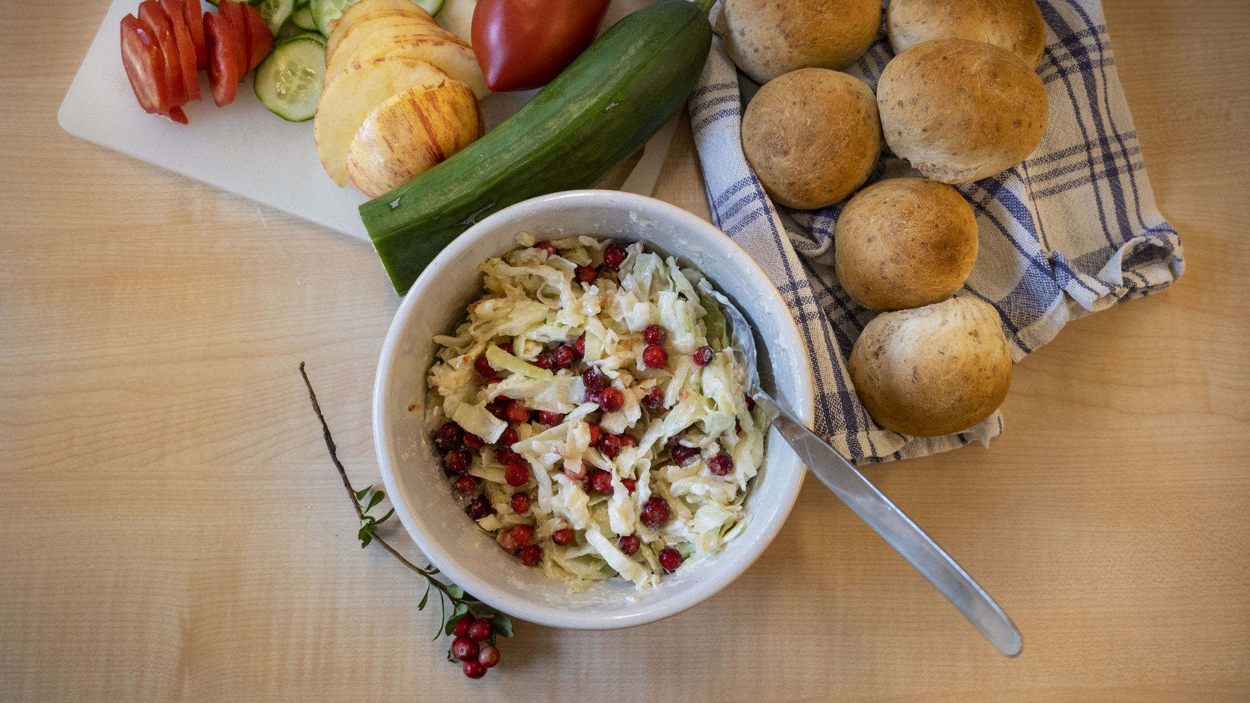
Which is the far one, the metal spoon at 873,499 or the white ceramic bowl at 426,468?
white ceramic bowl
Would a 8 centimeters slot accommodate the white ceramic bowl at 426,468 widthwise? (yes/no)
no
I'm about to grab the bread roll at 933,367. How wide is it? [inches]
3.0
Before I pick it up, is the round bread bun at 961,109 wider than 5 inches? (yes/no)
no
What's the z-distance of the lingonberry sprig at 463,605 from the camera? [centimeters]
43.7
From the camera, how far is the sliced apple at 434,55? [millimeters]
450
